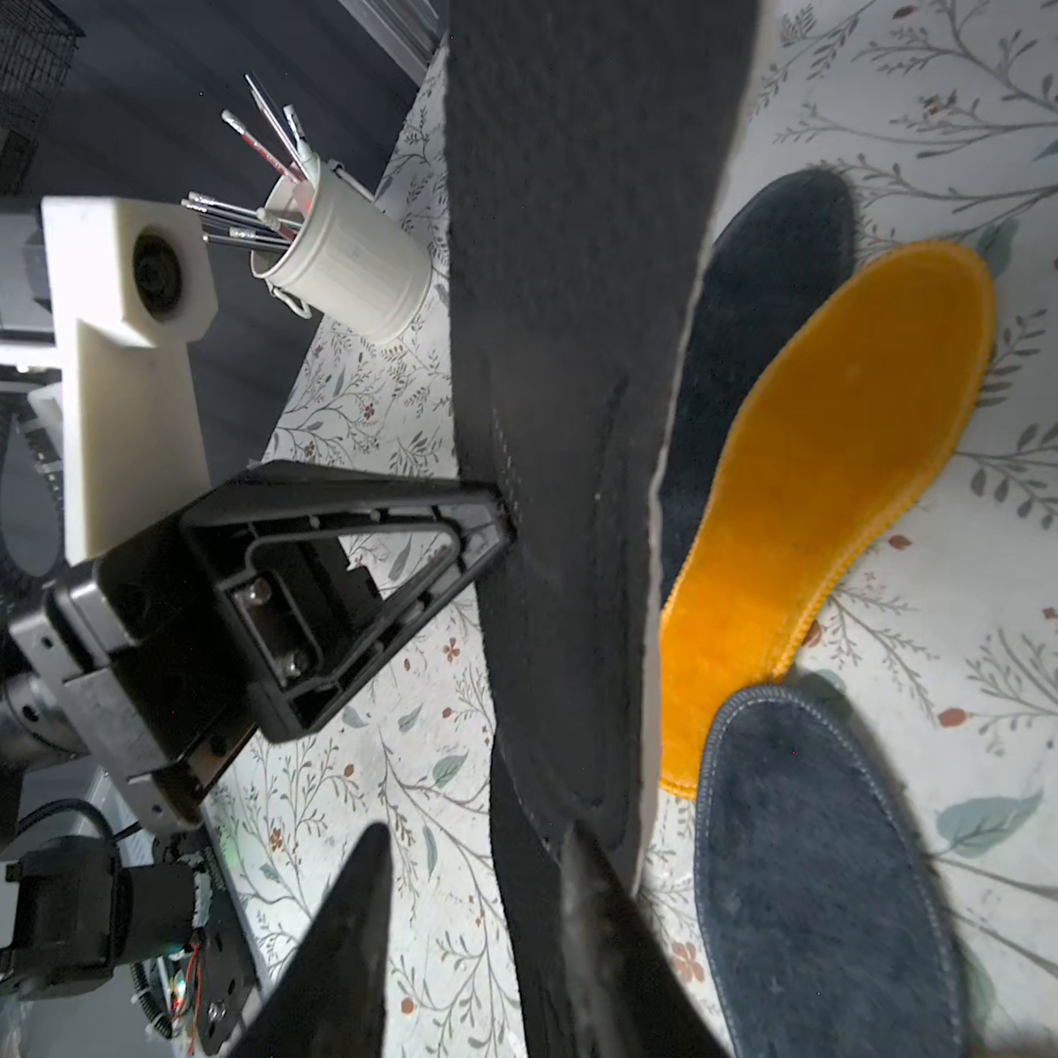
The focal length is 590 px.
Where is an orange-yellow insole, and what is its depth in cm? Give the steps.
Location: (852, 420)
Opposite edges: (724, 449), (861, 552)
Span in the image = sqrt((861 - 724)**2 + (552 - 449)**2) = 171 px
Physical span ~ 6.9 cm
Distance = focal length * physical span / span in the image = 590 * 6.9 / 171 = 23.8 cm
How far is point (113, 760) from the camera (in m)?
0.139
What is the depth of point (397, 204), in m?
0.579
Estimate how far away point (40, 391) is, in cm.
15.0
